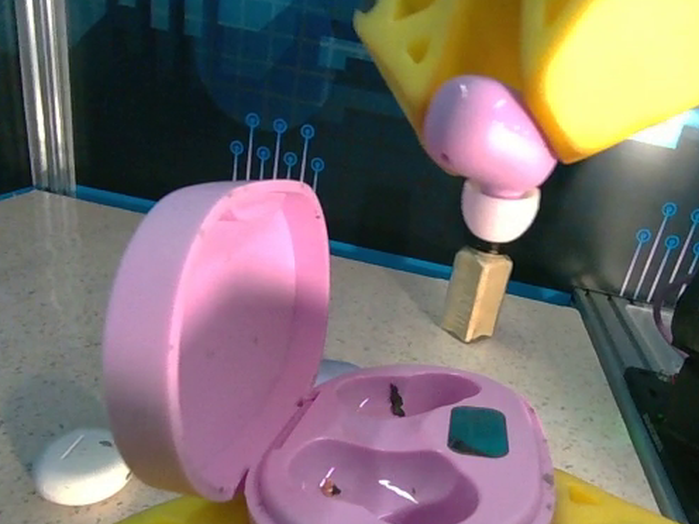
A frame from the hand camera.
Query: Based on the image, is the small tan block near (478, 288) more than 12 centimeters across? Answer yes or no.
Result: No
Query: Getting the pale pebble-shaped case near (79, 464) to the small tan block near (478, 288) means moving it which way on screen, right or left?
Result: Right
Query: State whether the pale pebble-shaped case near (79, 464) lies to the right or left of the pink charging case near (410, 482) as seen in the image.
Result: Left
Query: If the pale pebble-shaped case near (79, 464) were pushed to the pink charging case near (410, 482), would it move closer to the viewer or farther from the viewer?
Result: Closer
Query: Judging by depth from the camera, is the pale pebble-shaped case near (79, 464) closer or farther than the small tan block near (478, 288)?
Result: Closer
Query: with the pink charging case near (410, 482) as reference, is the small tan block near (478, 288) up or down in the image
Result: Up
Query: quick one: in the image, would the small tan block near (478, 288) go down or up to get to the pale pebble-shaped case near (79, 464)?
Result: Down
